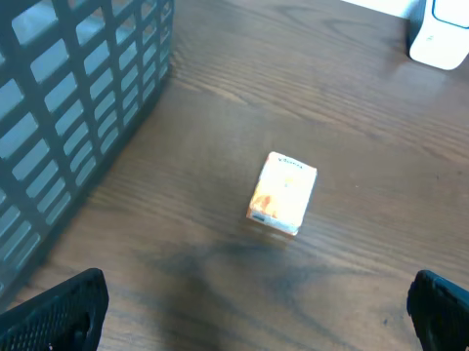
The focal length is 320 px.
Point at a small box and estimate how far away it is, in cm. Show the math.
Position in the image: (282, 191)
Endpoints: (270, 227), (295, 159)
Apparent span = sqrt((295 - 270)**2 + (227 - 159)**2) = 72 px
Actual span ~ 7.6 cm
Depth = focal length * actual span / apparent span = 320 * 7.6 / 72 = 33.8 cm
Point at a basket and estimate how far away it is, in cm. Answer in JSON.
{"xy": [29, 127], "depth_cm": 17.1}
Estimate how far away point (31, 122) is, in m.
0.171
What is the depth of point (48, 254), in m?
0.261
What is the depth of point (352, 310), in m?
0.287
